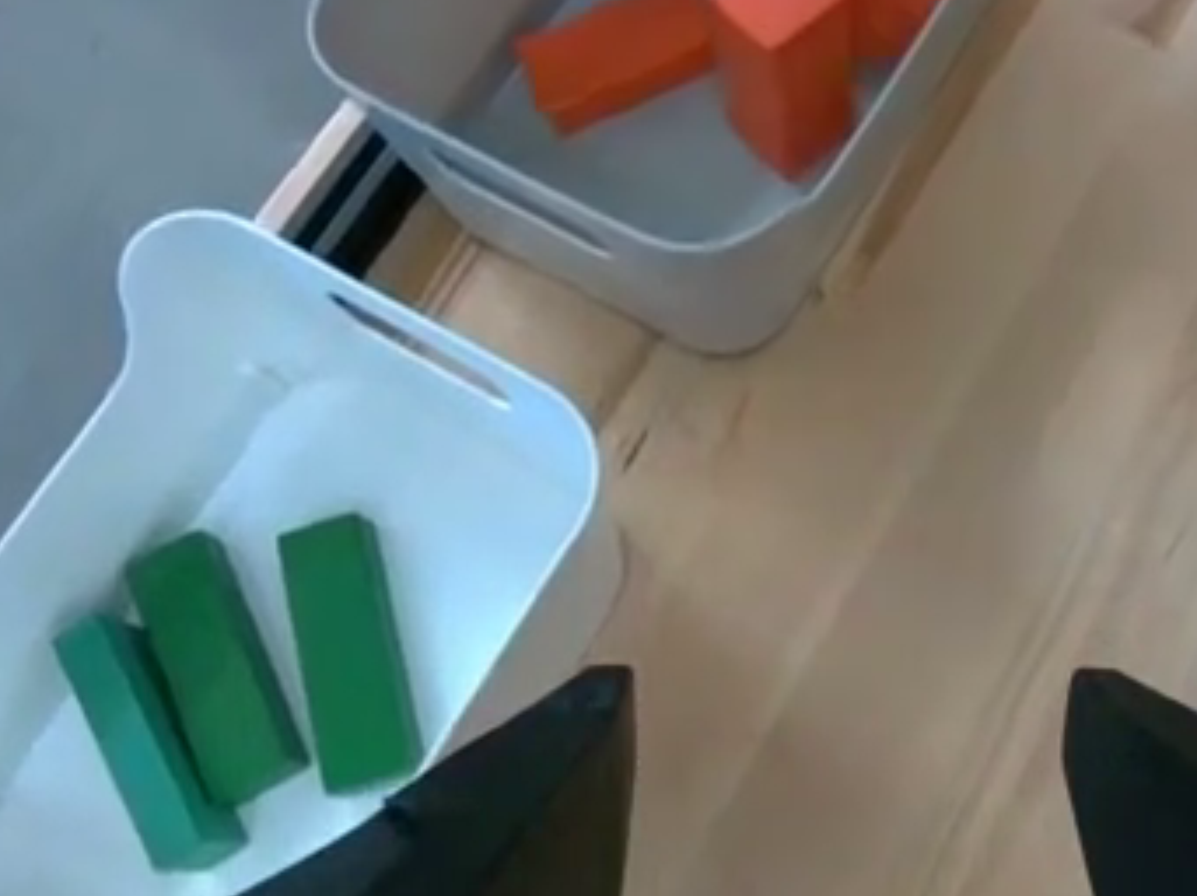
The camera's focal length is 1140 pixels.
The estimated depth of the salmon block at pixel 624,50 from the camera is 35.2 centimeters.
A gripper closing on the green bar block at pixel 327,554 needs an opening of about 2.7 centimeters.
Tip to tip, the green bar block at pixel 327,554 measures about 7.3 centimeters.
